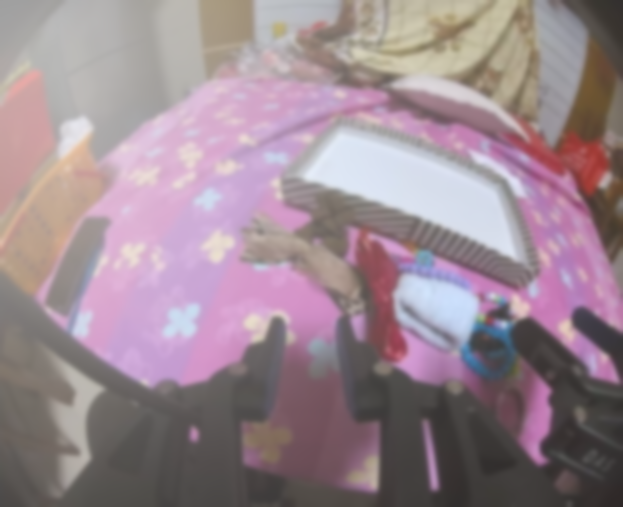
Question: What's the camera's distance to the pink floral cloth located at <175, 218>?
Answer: 26.7 cm

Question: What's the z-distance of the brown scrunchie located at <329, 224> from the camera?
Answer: 22.7 cm

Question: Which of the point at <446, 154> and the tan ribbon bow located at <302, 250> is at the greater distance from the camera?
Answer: the point at <446, 154>

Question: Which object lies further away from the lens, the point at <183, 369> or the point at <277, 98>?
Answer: the point at <277, 98>

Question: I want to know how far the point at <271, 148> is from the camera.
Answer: 35.9 cm

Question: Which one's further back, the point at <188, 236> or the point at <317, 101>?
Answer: the point at <317, 101>

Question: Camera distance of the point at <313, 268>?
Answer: 20.4 cm

